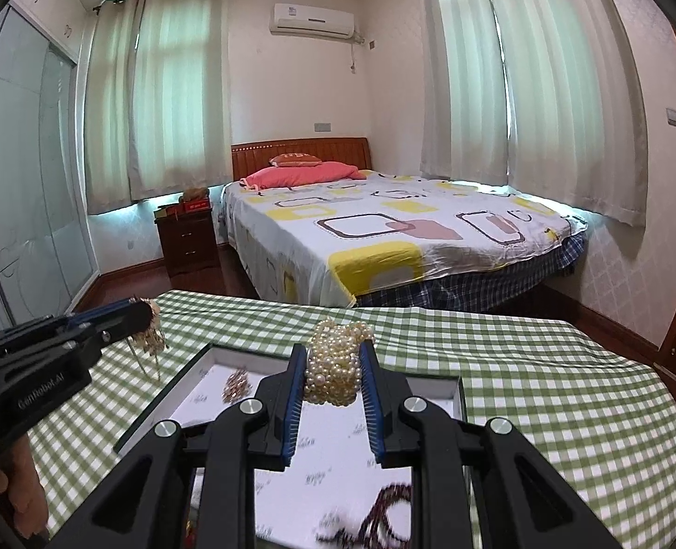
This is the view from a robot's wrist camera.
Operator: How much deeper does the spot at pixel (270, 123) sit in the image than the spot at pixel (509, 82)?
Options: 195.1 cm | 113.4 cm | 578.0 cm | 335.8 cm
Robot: 113.4 cm
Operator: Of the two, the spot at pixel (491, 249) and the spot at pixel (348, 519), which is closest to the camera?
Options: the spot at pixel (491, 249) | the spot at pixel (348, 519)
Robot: the spot at pixel (348, 519)
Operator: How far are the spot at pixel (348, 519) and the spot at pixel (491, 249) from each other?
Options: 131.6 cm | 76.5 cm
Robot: 76.5 cm
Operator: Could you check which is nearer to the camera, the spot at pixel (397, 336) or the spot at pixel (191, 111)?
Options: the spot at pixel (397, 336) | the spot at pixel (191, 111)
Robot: the spot at pixel (397, 336)
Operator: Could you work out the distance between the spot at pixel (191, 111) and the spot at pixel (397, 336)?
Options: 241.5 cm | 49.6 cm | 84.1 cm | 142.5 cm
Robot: 241.5 cm
